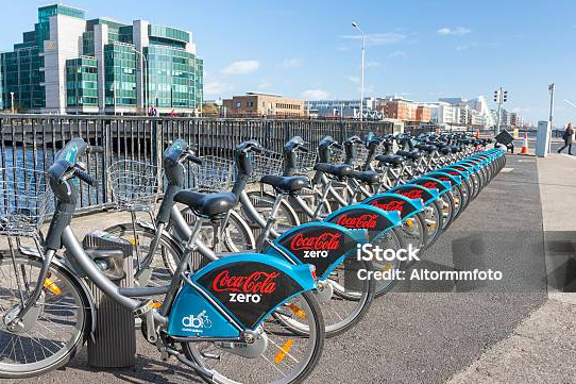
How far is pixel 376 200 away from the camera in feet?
15.5

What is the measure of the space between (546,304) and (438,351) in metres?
1.46

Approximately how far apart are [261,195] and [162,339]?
8.14 ft

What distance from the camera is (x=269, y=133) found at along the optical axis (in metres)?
9.74

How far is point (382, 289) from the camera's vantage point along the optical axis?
14.0 ft

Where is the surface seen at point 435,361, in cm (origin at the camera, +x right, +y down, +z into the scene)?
(93, 106, 323)

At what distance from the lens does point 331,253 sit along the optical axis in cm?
342

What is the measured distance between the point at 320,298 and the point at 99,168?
529cm

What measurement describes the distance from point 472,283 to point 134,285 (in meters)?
3.14

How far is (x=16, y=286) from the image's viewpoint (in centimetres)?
290

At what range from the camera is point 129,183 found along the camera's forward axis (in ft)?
12.2

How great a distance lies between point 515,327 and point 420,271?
1.37 m

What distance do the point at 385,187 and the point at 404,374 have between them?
12.5 ft

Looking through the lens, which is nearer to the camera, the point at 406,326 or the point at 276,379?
the point at 276,379

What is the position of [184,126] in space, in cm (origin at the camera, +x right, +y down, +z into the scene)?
(-160, -102, 788)

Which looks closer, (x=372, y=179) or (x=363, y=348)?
(x=363, y=348)

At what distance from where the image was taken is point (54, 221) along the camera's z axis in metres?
2.73

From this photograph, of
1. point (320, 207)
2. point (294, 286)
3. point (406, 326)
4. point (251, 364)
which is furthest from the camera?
point (320, 207)

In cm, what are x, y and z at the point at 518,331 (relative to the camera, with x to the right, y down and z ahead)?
(167, 101, 371)

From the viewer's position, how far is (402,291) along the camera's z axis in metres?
4.55

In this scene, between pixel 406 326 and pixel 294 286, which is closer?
pixel 294 286

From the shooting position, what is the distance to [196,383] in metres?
2.91

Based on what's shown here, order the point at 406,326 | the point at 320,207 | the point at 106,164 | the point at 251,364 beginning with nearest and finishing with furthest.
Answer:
the point at 251,364
the point at 406,326
the point at 320,207
the point at 106,164
